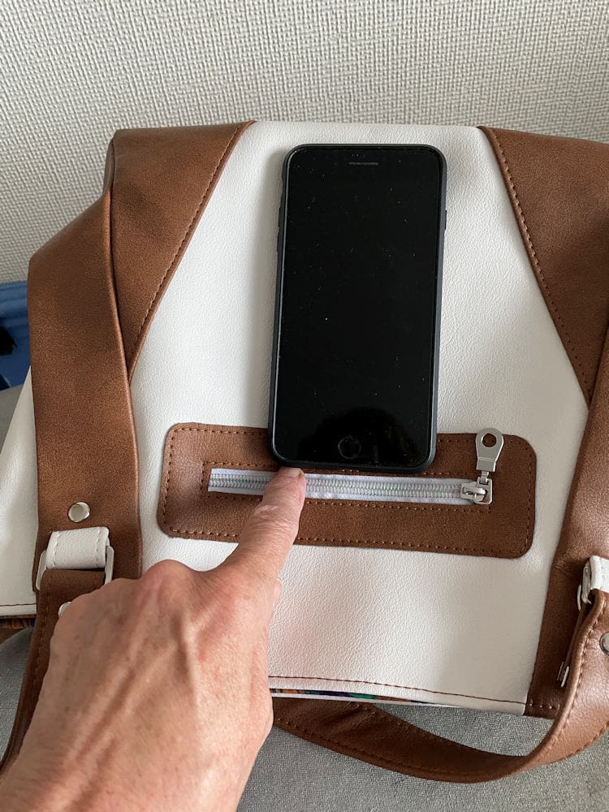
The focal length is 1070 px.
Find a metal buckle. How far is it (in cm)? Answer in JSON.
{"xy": [106, 567], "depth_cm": 51.3}
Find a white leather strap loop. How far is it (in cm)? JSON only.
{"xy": [78, 551], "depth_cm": 51.1}
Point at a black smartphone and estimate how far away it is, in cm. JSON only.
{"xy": [359, 308], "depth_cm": 52.0}
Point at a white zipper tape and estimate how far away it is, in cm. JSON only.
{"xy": [380, 485], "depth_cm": 51.8}
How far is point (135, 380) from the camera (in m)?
0.531
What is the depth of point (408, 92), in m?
0.673
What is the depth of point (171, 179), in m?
0.541
